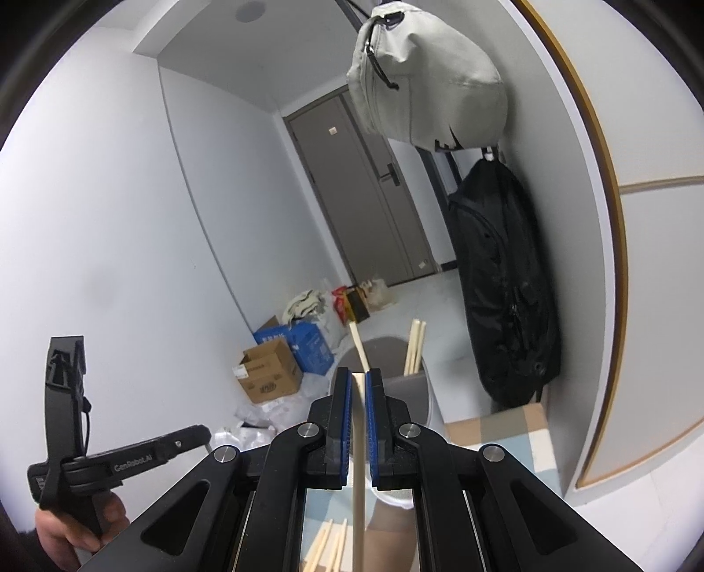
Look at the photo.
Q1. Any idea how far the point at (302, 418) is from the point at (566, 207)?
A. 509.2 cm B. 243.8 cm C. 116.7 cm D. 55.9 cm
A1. C

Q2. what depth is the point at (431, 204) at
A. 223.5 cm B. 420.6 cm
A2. A

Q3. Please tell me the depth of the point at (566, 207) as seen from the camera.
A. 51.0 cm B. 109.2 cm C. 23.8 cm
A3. C

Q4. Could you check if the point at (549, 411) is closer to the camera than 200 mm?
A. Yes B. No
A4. B

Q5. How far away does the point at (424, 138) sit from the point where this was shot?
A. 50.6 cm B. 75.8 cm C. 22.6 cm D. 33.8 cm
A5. D

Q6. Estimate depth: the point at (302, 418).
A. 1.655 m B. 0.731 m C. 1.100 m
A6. C

